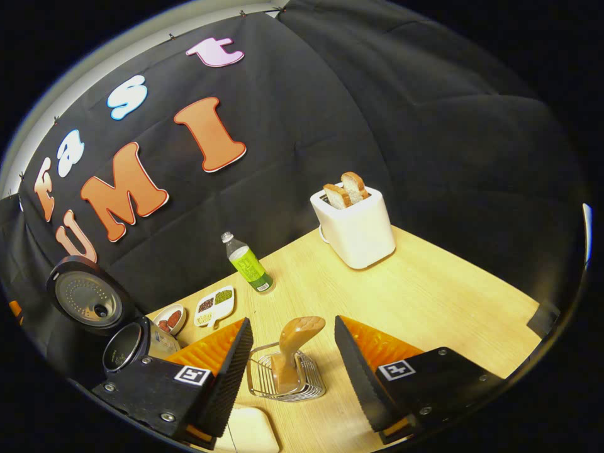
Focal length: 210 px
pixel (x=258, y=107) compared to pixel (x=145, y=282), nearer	Pixel (x=258, y=107)
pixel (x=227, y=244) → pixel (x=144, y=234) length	17.1 in
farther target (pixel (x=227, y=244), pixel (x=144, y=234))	Pixel (x=144, y=234)
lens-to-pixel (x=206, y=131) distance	20.8 in
